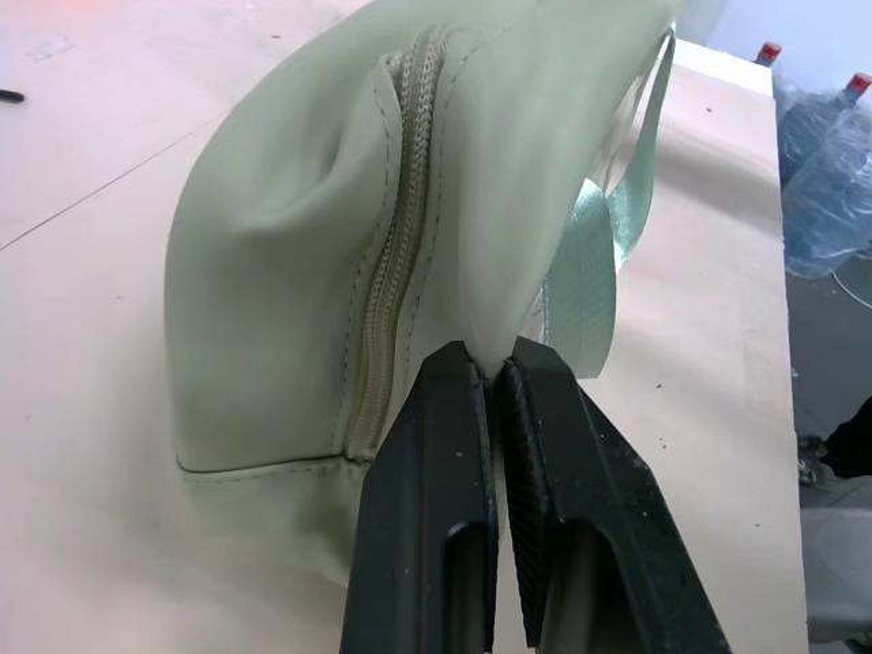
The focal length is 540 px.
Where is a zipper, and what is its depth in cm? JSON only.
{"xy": [416, 68], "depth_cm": 9.2}
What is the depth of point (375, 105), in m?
0.092
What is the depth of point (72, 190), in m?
0.276
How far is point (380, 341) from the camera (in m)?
0.109
